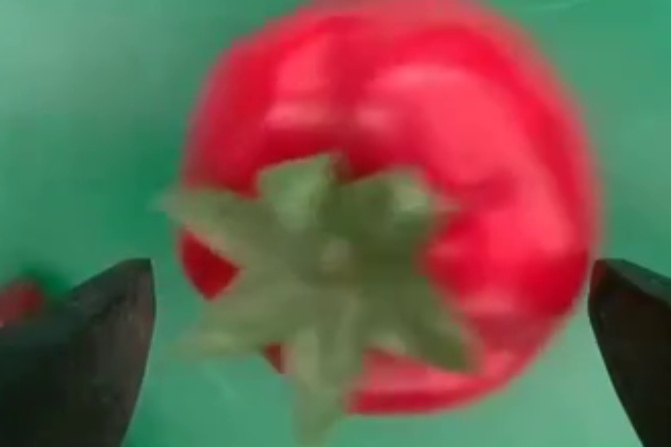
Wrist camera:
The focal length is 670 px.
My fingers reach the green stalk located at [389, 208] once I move 0.2 cm left, 2.1 cm up and 1.1 cm back.
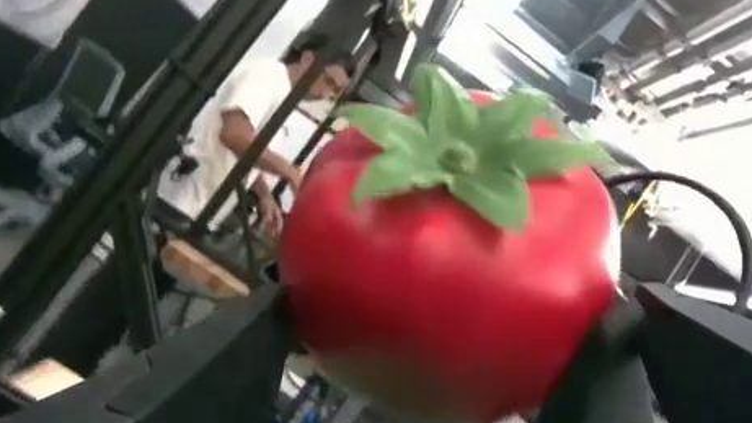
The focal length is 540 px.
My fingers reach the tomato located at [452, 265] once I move 0.6 cm left, 1.9 cm up and 1.7 cm back.
